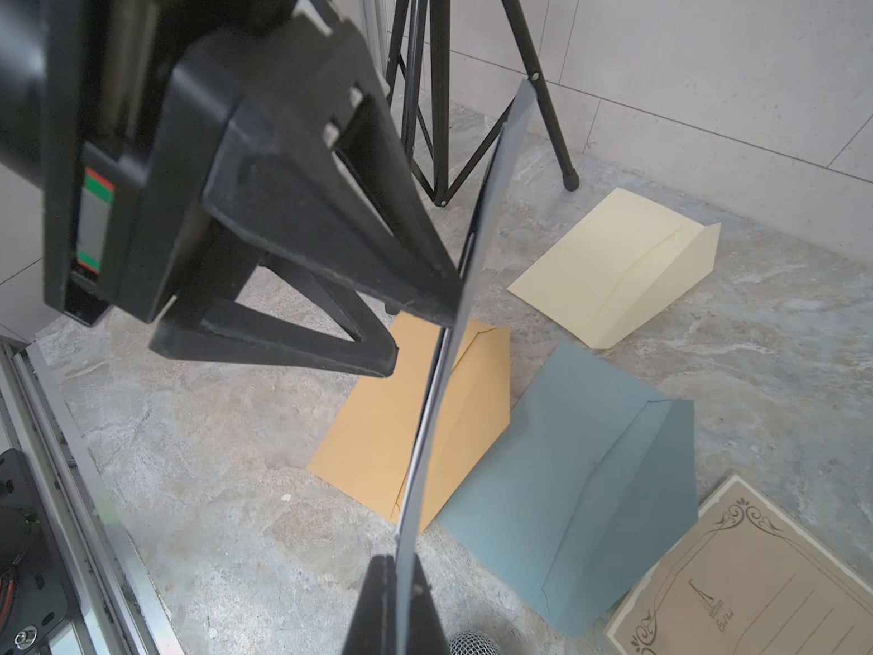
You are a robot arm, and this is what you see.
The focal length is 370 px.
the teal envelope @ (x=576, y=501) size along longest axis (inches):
8.7
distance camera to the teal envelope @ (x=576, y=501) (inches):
12.7
